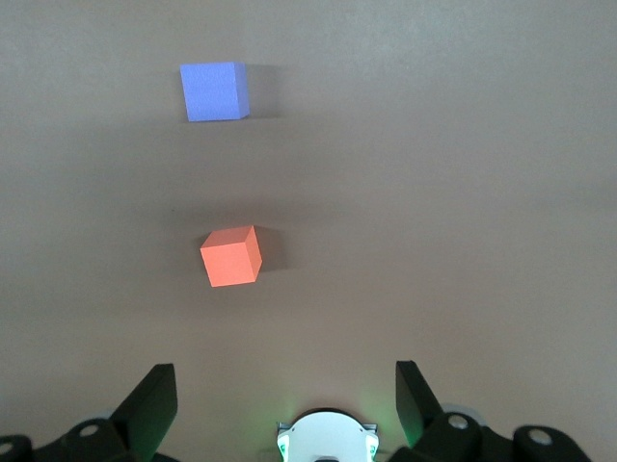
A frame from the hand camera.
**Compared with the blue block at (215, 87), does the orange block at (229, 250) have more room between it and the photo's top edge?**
Yes.

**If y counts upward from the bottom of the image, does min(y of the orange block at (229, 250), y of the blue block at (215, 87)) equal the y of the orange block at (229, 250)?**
Yes.

